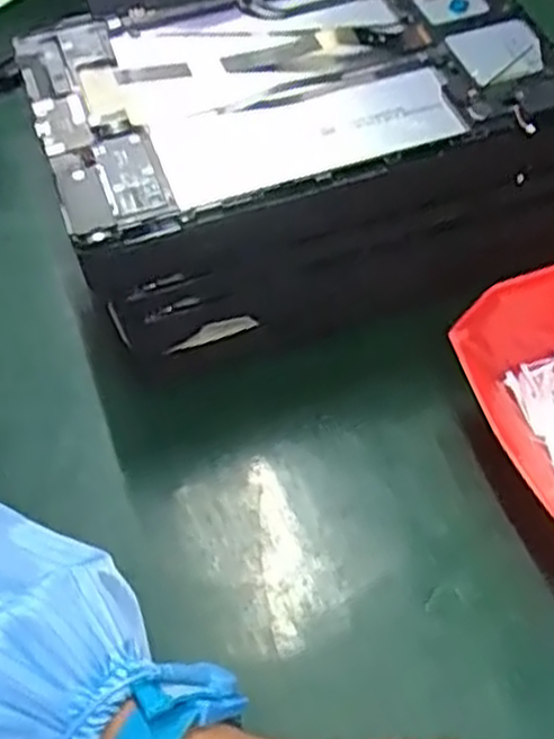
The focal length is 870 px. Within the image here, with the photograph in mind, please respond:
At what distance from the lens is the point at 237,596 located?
14.24 inches

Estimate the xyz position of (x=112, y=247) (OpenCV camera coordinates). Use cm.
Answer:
(-6.5, -4.8, 35.4)

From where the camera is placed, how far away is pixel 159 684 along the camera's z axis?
0.907 ft

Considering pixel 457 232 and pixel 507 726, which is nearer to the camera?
pixel 507 726

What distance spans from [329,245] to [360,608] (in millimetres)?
158

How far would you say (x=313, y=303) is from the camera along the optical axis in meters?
0.411

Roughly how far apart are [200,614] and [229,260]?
0.149 meters

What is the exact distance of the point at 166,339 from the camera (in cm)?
40.2

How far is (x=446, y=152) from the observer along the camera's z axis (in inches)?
14.67

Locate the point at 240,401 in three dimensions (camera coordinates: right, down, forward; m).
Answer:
(-0.018, 0.016, 0.428)

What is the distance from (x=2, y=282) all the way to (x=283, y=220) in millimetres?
202

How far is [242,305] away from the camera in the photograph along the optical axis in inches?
15.68

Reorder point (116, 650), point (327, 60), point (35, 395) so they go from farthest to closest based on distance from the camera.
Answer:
point (35, 395) → point (327, 60) → point (116, 650)

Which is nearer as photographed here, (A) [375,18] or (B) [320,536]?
(B) [320,536]

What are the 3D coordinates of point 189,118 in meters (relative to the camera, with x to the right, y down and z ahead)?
(-0.038, -0.110, 0.392)

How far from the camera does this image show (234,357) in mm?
418

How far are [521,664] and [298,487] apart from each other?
0.395 ft

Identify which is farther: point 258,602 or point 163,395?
point 163,395

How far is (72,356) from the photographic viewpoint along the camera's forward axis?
0.453 m

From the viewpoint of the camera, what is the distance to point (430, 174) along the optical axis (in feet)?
1.238

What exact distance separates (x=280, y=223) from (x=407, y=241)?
0.215 ft

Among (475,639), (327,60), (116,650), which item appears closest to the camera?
(116,650)

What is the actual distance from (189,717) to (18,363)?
0.817ft
